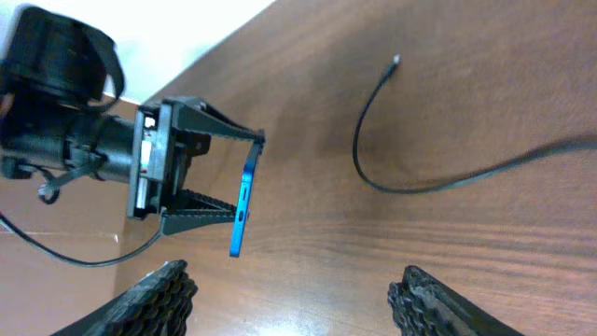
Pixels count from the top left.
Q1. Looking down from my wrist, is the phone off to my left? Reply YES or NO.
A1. YES

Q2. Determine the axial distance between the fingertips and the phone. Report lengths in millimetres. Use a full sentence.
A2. The axial distance from the jaws to the phone is 131 mm.

